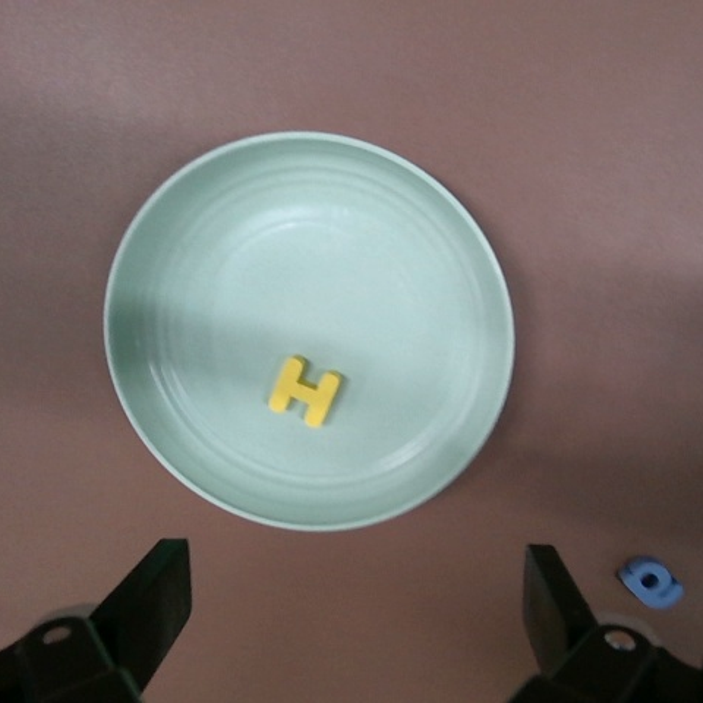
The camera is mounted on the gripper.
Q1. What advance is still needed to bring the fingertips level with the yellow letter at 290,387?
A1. 135 mm

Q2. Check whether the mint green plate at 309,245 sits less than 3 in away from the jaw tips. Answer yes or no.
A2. no

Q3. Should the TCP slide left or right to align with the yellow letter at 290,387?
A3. left

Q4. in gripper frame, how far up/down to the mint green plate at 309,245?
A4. 108 mm up

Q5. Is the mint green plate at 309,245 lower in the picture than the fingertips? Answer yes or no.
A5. no

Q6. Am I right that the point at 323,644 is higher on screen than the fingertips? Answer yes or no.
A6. no

